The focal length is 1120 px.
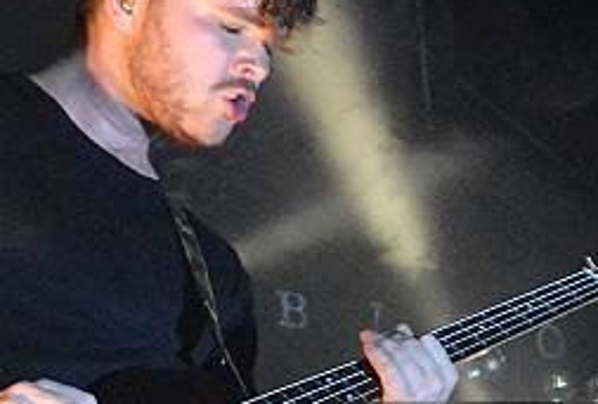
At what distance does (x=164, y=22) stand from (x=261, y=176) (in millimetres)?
3582

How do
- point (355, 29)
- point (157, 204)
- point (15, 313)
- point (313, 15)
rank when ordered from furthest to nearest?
point (355, 29) > point (313, 15) > point (157, 204) > point (15, 313)

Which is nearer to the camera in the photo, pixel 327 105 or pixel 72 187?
pixel 72 187

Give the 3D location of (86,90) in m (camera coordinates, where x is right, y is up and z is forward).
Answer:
(-0.50, 0.26, 2.62)

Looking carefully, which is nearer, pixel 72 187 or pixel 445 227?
pixel 72 187

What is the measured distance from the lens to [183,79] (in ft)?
8.48

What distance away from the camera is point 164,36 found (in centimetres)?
262

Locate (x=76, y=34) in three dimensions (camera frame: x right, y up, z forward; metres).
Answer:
(-0.56, 0.42, 2.82)

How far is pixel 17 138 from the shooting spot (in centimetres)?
226

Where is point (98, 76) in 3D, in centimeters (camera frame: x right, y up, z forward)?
(-48, 30, 266)

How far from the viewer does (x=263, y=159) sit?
6.20 metres

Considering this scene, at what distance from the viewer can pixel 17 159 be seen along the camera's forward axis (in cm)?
222

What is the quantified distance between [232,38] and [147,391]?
0.91m

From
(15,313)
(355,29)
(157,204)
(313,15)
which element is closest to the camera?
(15,313)

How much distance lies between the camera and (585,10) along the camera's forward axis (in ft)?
20.7

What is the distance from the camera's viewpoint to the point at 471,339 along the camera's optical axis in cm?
294

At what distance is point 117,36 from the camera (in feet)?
8.85

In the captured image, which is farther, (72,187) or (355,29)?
(355,29)

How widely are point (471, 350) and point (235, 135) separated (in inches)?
133

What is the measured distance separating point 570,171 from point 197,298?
4.96 meters

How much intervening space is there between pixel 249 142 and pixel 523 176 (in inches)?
72.3

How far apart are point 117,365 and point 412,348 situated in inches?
32.5

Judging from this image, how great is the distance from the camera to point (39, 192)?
2209mm
